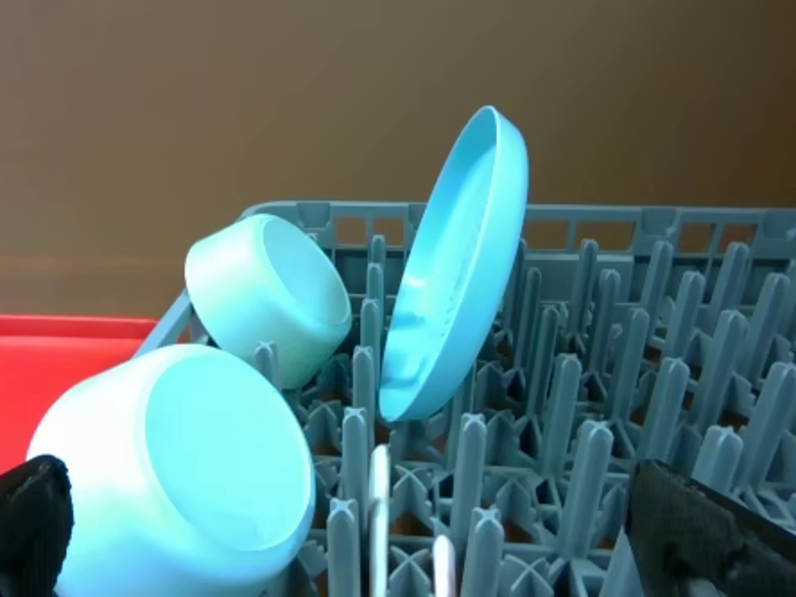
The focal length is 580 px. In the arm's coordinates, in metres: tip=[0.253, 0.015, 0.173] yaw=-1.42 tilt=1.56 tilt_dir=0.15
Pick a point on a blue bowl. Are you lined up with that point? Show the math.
Blue bowl: pixel (183, 472)
Going straight down, the gripper lands: below the image
Gap right in the image ≈ -0.061 m
Gap up in the image ≈ 0.086 m
Image right, in the arm's axes = (cos(yaw), sin(yaw)) = (cos(-1.42), sin(-1.42)) = (0.150, -0.989)
Image up, in the arm's axes = (-sin(yaw), cos(yaw)) = (0.989, 0.150)
Move = gap right × image right + gap up × image up = -0.061 × (0.150, -0.989) + 0.086 × (0.989, 0.150) = (0.076, 0.073) m
Target = tip + move = (0.253, 0.015) + (0.076, 0.073) = (0.329, 0.088) m
Distance to move = √(0.076² + 0.073²) = 0.105 m
Lined up (within 0.02 m)? 0.105 ≥ 0.02, so no
